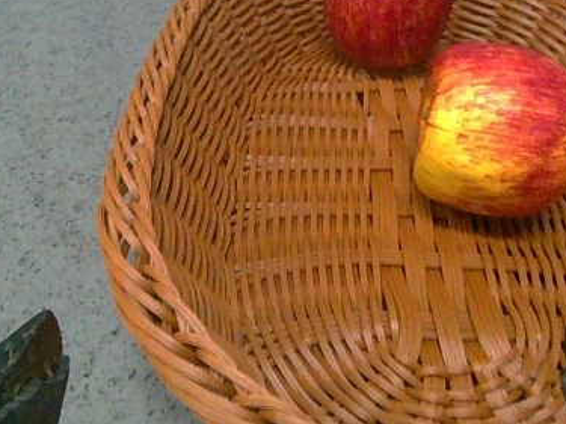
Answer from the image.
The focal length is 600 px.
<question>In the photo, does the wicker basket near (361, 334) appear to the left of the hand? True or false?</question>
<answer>False.</answer>
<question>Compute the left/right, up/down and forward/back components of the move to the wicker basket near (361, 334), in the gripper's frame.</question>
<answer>Right by 32 millimetres, down by 83 millimetres and forward by 85 millimetres.</answer>
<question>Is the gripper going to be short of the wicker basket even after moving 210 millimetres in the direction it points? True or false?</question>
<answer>False.</answer>
